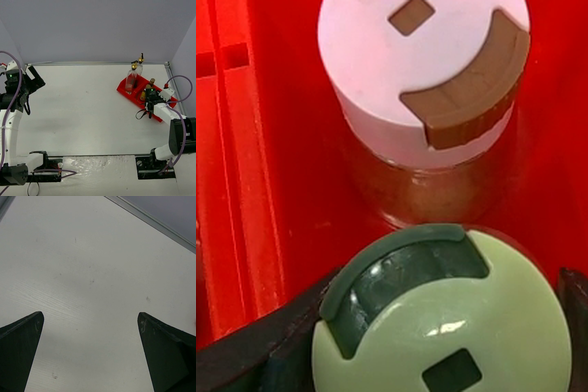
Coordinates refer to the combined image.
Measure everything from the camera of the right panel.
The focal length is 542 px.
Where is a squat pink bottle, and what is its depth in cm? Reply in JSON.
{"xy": [421, 42], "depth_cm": 11.5}
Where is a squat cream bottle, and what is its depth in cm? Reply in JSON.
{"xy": [448, 358], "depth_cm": 9.1}
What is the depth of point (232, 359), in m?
0.084
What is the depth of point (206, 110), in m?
0.143
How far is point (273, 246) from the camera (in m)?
0.137
